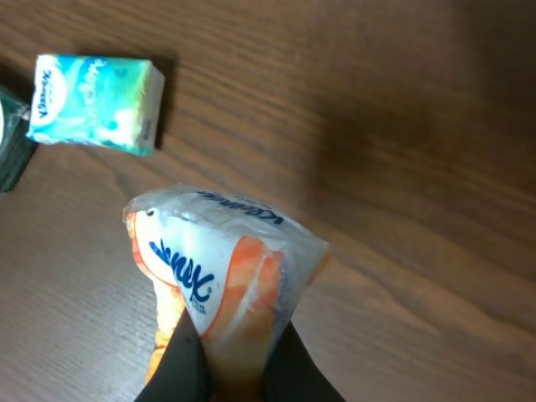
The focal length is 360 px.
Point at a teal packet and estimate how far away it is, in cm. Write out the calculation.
Location: (97, 93)
Opposite edges: (34, 94), (158, 109)
Size in pixels = sqrt((158 - 34)^2 + (109 - 94)^2) = 125 px
True size: about 7.5 cm
Distance = focal length * true size / size in pixels = 360 * 7.5 / 125 = 21.6 cm
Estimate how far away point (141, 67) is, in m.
0.205
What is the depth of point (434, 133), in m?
0.200
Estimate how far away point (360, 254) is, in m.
0.204
